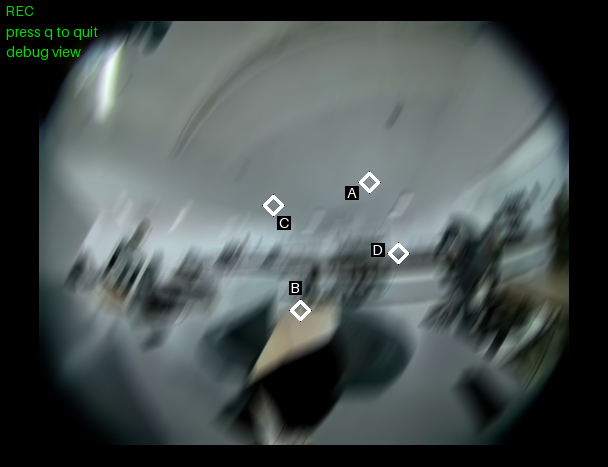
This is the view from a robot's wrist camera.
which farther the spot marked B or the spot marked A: spot marked A
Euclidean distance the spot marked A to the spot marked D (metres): 4.53
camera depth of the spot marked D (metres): 5.89
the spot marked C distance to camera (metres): 4.54
